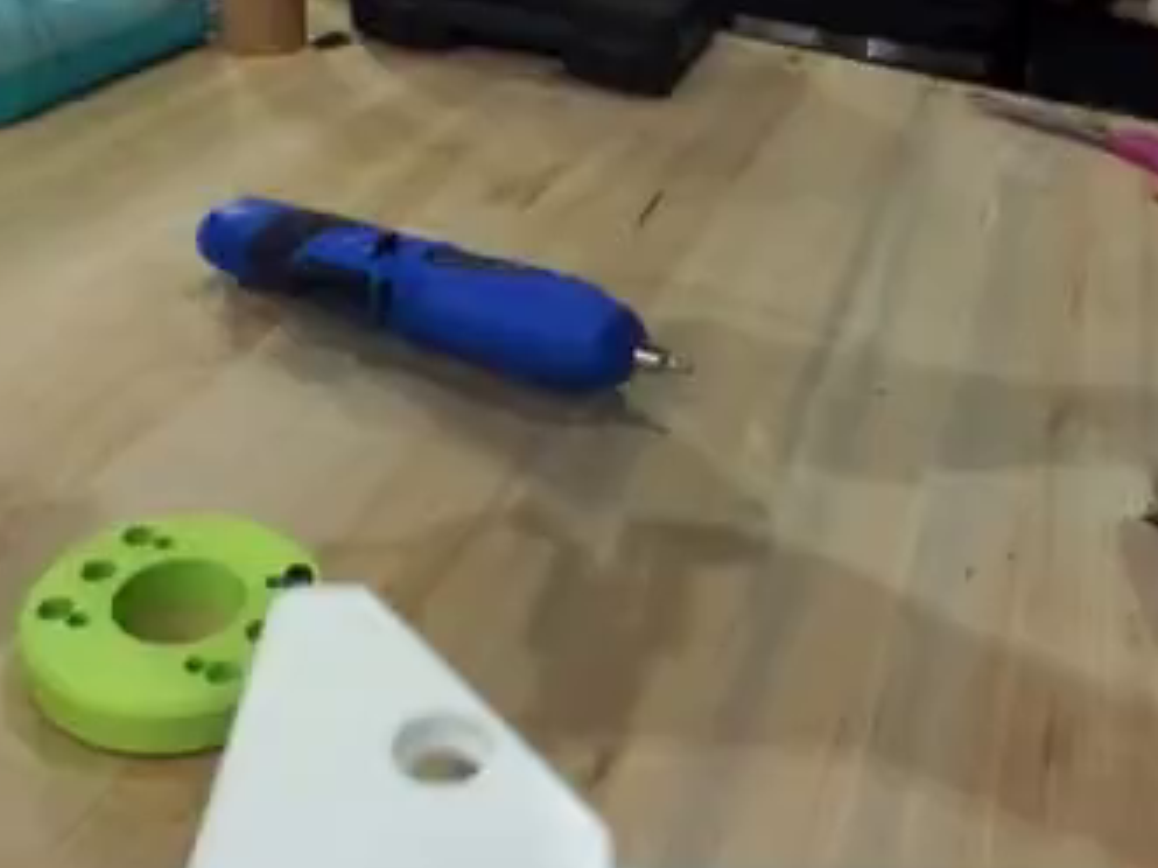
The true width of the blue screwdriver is 4.0 centimeters.
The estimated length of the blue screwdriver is 22.0 centimeters.
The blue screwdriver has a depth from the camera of 51.0 centimeters.
